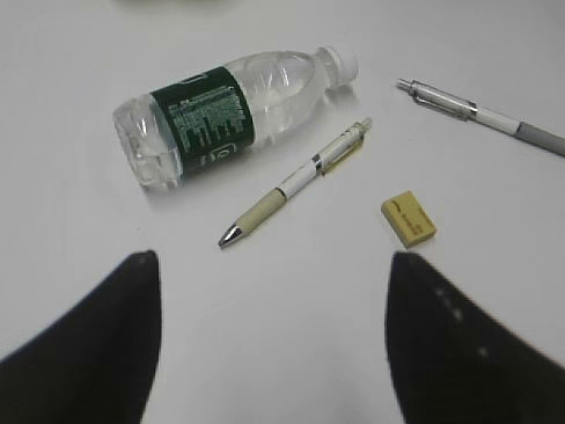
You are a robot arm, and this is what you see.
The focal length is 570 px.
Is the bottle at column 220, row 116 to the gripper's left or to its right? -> That's left.
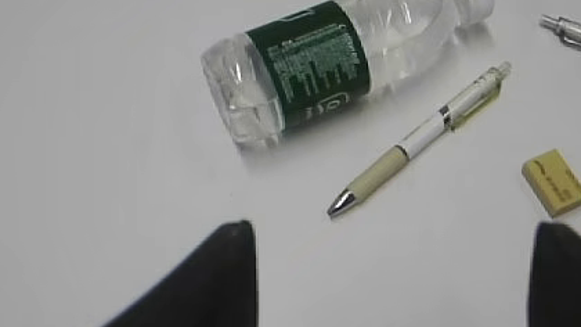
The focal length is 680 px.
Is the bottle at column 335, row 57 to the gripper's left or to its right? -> That's left.
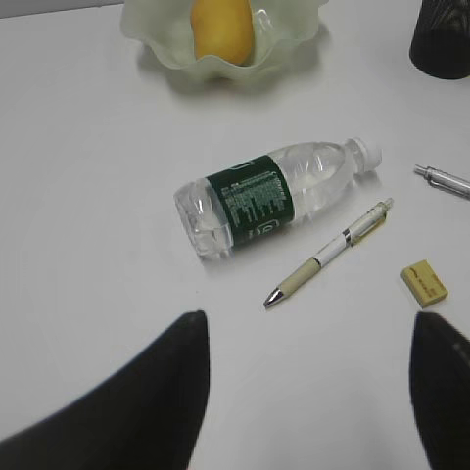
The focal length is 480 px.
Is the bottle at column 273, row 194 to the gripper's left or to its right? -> That's left.
